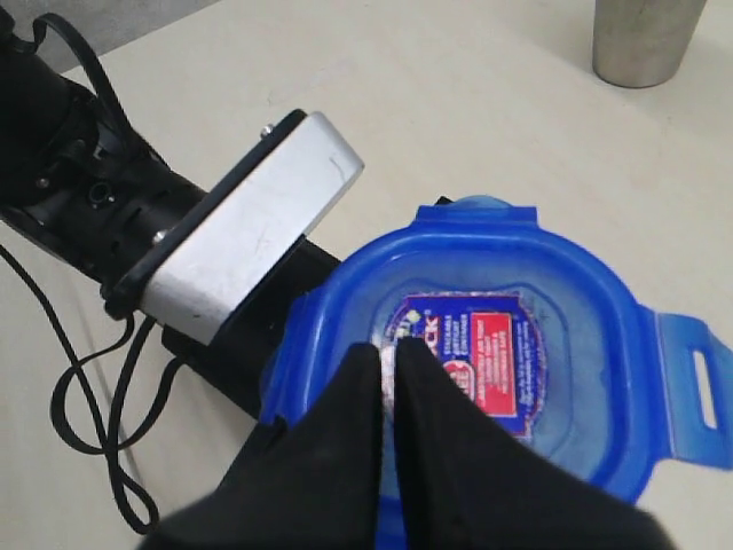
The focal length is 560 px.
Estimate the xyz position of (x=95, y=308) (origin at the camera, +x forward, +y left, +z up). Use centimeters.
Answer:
(40.1, 19.0, -3.9)

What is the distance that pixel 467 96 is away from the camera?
1.529 feet

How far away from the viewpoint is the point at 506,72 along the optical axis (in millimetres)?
477

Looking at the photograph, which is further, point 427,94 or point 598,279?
point 427,94

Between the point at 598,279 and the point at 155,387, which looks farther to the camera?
the point at 155,387

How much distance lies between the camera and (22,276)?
43.2 centimetres

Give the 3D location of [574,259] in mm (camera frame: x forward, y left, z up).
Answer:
(139, -51, -2)

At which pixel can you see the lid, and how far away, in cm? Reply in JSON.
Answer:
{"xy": [574, 391], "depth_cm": 12.1}

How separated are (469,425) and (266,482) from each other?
0.030m

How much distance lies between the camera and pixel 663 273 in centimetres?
34.3

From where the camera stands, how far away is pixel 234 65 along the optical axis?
54.9 cm

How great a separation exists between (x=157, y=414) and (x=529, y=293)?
27.3 cm

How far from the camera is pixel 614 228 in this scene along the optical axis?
1.204ft

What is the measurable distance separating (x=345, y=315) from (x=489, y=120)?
343 millimetres

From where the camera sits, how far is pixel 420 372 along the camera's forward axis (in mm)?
98

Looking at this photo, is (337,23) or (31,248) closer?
(31,248)

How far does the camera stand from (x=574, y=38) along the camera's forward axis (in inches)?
19.20

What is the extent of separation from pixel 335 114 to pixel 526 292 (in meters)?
0.374
